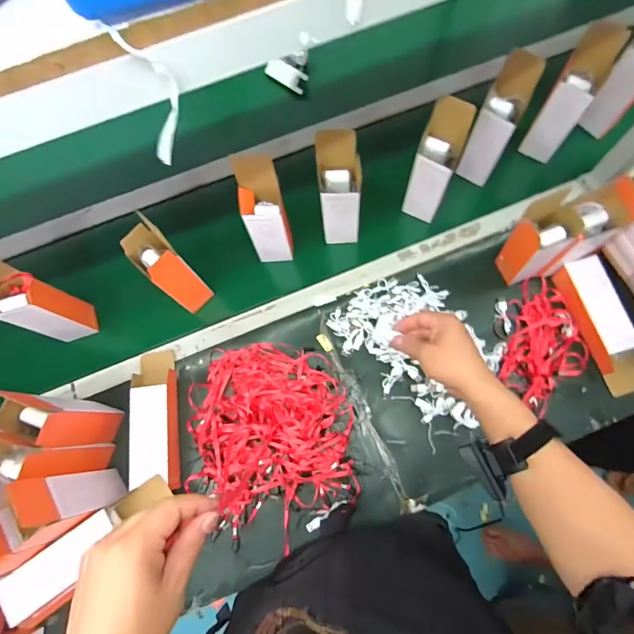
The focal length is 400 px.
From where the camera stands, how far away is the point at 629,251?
0.69 meters

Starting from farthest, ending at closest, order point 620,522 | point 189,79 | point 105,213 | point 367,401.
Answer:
1. point 105,213
2. point 367,401
3. point 620,522
4. point 189,79

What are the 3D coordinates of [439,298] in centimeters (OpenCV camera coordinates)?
(23.8, -3.5, 76.2)

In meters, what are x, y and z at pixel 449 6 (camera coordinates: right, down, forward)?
(0.399, -0.925, 1.197)

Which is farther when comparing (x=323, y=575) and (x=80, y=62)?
(x=323, y=575)

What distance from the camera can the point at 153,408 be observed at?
28.67 inches

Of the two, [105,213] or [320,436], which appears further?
[105,213]

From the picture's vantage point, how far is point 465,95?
0.90 meters

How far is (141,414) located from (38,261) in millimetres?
398

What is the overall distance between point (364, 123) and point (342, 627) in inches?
34.59

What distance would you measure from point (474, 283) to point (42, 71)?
708mm

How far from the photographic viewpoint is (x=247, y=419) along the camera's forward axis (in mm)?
695

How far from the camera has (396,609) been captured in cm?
33.5

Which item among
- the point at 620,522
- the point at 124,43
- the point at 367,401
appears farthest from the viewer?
the point at 367,401

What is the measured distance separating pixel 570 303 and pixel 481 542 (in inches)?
38.50

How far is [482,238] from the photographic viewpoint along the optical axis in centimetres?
80.4

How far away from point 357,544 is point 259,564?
327mm

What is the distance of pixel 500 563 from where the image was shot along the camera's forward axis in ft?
4.06

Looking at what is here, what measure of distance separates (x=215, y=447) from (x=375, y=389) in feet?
0.99

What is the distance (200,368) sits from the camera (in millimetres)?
777

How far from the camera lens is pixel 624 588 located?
29.3 cm

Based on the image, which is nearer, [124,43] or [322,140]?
[124,43]

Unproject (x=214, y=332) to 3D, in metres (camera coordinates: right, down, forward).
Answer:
(-0.196, 0.033, 0.786)
